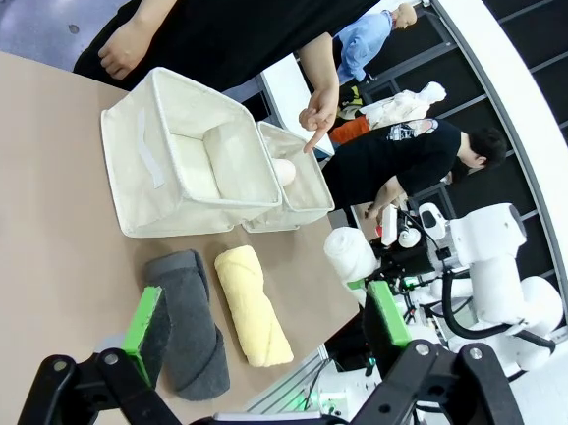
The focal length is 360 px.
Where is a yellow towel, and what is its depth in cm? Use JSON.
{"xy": [265, 345], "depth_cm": 56.3}
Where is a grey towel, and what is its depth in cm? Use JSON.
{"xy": [196, 363], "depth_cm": 41.8}
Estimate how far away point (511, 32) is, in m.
3.96
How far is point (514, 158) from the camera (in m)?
3.80
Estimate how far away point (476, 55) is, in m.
4.12
